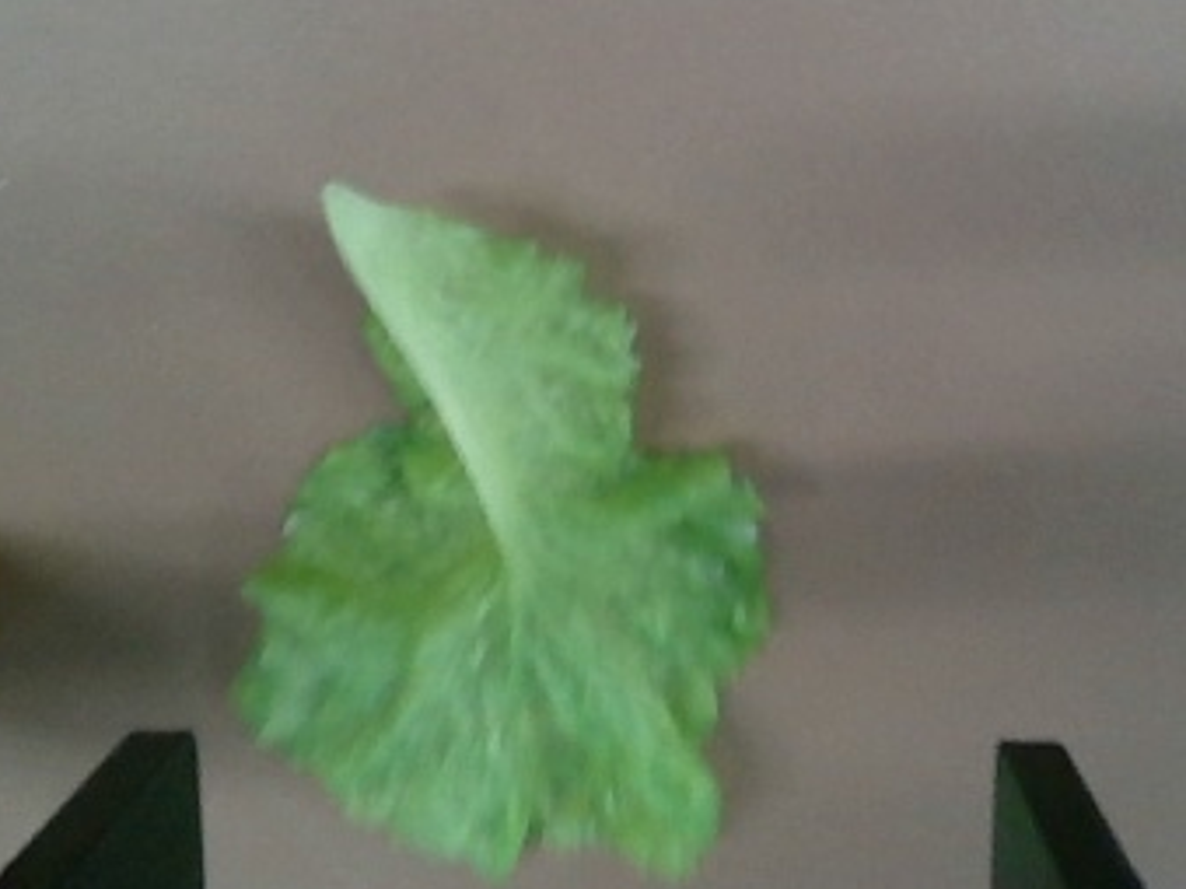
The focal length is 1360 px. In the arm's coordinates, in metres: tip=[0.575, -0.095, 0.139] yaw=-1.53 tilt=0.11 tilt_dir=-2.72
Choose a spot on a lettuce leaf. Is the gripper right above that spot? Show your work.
Lettuce leaf: pixel (498, 575)
Going straight down, the gripper lands at: (616, 443)
Error right in the image: about -0.026 m
Error up in the image: about -0.028 m
Image right, in the arm's axes = (cos(yaw), sin(yaw)) = (cos(-1.53), sin(-1.53)) = (0.041, -0.999)
Image up, in the arm's axes = (-sin(yaw), cos(yaw)) = (0.999, 0.041)
Move = error right * image right + error up * image up = -0.026 * (0.041, -0.999) + (-0.028) * (0.999, 0.041) = (-0.029, 0.025) m
Target = tip + move = (0.575, -0.095) + (-0.029, 0.025) = (0.546, -0.070) m
Length of the move = sqrt((-0.029)^2 + 0.025^2) = 0.038 m
Lined up (within 0.02 m)? 0.038 >= 0.02, so no
